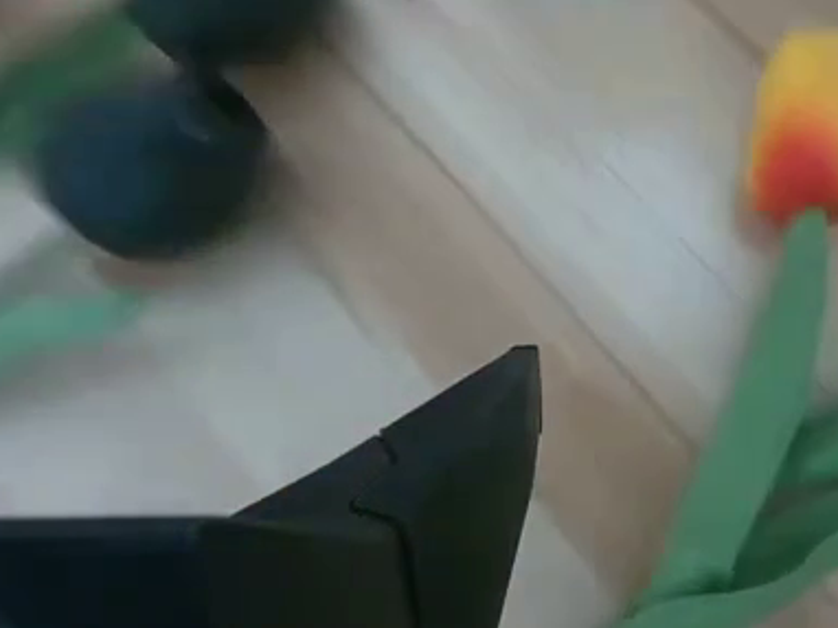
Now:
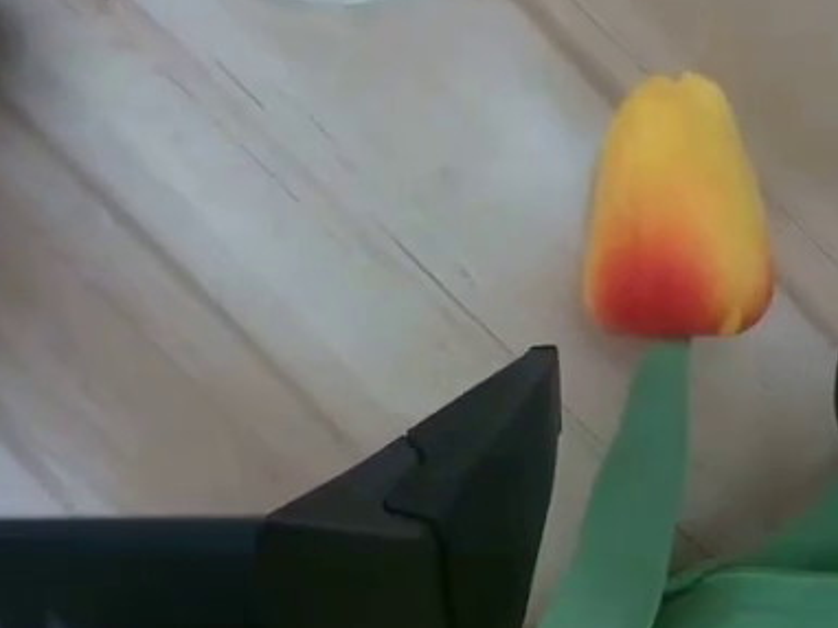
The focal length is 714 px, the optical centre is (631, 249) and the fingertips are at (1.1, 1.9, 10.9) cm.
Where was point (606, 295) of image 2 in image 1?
[764, 179]
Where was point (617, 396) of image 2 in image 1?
[764, 274]
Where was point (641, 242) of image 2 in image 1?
[792, 144]
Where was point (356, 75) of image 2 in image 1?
[578, 49]
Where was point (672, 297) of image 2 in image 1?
[814, 174]
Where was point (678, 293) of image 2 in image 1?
[819, 171]
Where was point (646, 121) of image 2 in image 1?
[791, 59]
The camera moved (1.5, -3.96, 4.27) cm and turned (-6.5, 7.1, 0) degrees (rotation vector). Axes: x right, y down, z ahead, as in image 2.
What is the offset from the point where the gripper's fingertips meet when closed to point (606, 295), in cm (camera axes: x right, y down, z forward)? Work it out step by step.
Same point in image 1: (764, 179)
Lens distortion: small
Without the rotation = (764, 179) rotated by (6.5, -7.1, 0) degrees = (676, 98)
Disparity in y = 98 − 295 = -197 px
Pixels from centre = 98 − 249 = -151 px
Depth = (focal length × move down − pixels from centre × move ahead) ÷ disparity = (714 × (-3.96) − (-151) × 4.27) ÷ (-197) = (-2827.44 − (-644.77)) ÷ (-197) = -2182.67 ÷ (-197) = 11.1 cm
Right of the camera = (x − centre x) × depth ÷ focal length = (606 − 631) × 11.1 ÷ 714 = -0.4 cm
Down from the camera = (y − centre y) × depth ÷ focal length = (295 − 249) × 11.1 ÷ 714 = 0.7 cm
Offset = (right, down, depth) − fingertips = (-0.4, 0.7, 11.1) − (1.1, 1.9, 10.9) = (-1.5, -1.2, 0.2) cm
Between the fingers? maybe
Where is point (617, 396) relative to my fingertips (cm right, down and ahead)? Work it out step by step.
Same point in image 1: (764, 274)
Lens distortion: small
Without the rotation = (764, 274) rotated by (6.5, -7.1, 0) degrees = (674, 193)
Disparity in y = 193 − 396 = -203 px
Pixels from centre = 193 − 249 = -56 px
Depth = (focal length × move down − pixels from centre × move ahead) ÷ disparity = (714 × (-3.96) − (-56) × 4.27) ÷ (-203) = (-2827.44 − (-239.12)) ÷ (-203) = -2588.32 ÷ (-203) = 12.8 cm
Right of the camera = (x − centre x) × depth ÷ focal length = (617 − 631) × 12.8 ÷ 714 = -0.3 cm
Down from the camera = (y − centre y) × depth ÷ focal length = (396 − 249) × 12.8 ÷ 714 = 2.6 cm
Offset = (right, down, depth) − fingertips = (-0.3, 2.6, 12.8) − (1.1, 1.9, 10.9) = (-1.4, 0.7, 1.9) cm
Between the fingers? maybe
